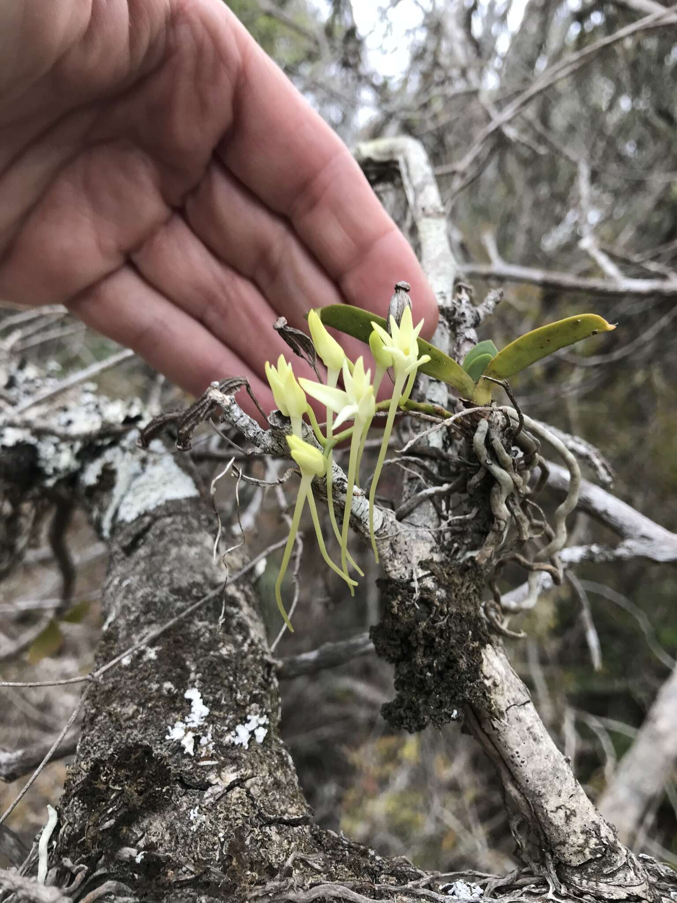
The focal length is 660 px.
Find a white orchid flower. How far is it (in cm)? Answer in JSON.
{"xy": [402, 383], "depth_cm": 13.7}
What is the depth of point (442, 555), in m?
0.18
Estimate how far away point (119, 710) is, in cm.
17.7
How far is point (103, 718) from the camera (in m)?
0.18
